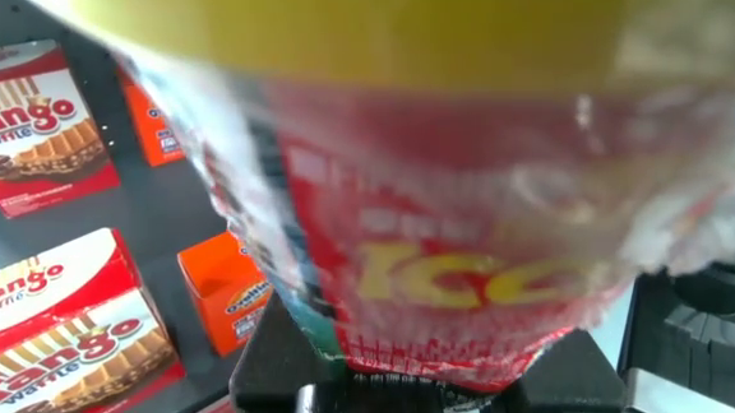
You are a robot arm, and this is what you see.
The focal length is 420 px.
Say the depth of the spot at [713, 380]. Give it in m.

0.465 m from the camera.

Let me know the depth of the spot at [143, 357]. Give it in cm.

Looks like 26.3 cm.

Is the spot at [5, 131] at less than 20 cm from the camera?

No

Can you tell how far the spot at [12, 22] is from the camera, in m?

Depth: 0.353 m.

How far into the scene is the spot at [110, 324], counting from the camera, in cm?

Roughly 22.4 cm from the viewpoint.

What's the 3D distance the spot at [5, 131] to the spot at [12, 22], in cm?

About 9.6 cm.

